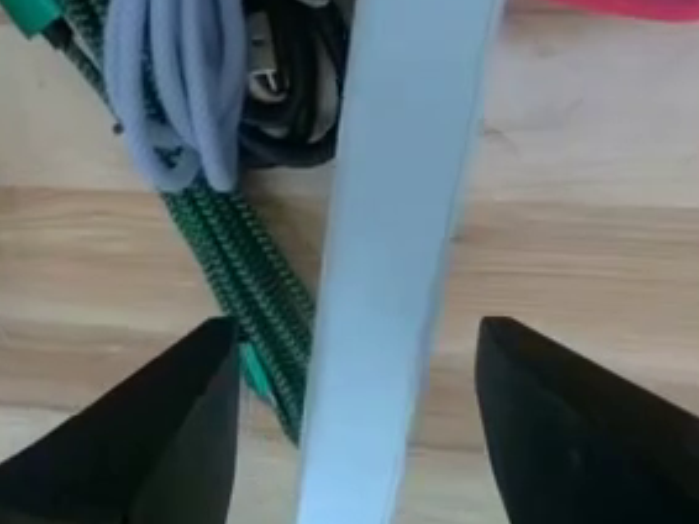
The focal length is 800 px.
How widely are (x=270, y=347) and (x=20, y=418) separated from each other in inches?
4.22

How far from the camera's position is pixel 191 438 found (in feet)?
0.248

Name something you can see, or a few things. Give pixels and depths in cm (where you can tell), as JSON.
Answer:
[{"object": "white box", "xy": [411, 134], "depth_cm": 9.3}, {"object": "green braided cable", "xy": [240, 245]}]

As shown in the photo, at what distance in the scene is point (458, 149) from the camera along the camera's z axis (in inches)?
3.67

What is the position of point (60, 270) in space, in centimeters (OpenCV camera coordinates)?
(-8.2, 0.2, 22.2)

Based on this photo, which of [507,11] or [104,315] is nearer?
[507,11]

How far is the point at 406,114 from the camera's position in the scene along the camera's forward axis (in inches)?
3.63

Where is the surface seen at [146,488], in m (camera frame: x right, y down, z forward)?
(-0.016, 0.018, 0.062)

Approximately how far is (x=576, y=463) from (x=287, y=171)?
12.6cm

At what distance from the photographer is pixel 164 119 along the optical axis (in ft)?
0.465

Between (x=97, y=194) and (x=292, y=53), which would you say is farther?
(x=97, y=194)

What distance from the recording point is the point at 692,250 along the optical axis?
0.187 m

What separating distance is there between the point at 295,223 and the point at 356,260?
99mm

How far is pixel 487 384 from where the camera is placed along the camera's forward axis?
0.342 ft

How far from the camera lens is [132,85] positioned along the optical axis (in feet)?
0.440

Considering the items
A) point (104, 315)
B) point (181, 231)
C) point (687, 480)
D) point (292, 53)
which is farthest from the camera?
point (104, 315)

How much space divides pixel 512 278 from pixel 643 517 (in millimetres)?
131

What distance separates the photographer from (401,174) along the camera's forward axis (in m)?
0.096
